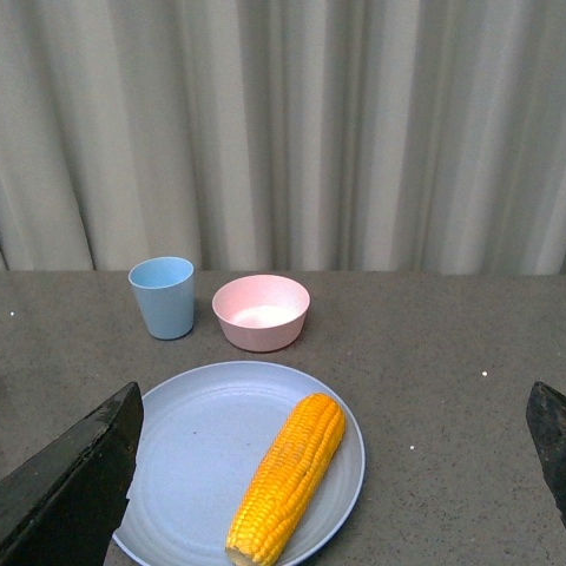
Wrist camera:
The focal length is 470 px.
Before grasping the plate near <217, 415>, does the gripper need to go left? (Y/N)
Y

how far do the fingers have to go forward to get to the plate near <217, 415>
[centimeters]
Still 26.5 cm.

